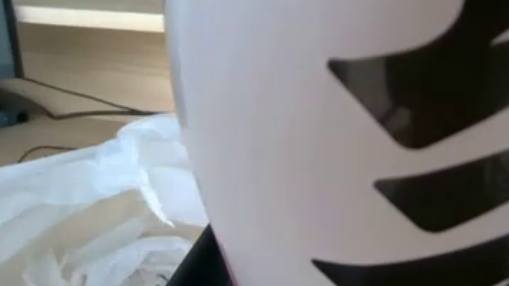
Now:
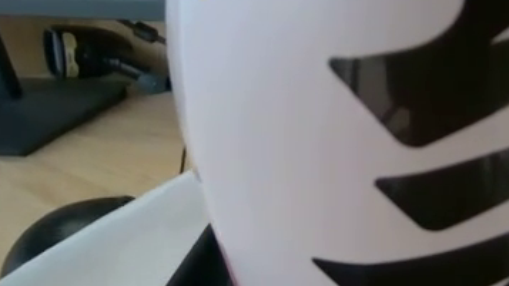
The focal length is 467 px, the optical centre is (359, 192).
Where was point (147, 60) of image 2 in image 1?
[1, 99]
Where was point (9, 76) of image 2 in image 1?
out of view
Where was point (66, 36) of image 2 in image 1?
out of view
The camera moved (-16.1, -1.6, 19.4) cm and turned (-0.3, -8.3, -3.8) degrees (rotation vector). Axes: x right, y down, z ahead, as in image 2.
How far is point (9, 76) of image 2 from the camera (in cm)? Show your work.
Same point in image 1: out of view, so can't triangulate
Estimated depth ≈ 45.6 cm
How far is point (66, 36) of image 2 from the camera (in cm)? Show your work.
Same point in image 1: out of view, so can't triangulate
Estimated depth ≈ 52.9 cm
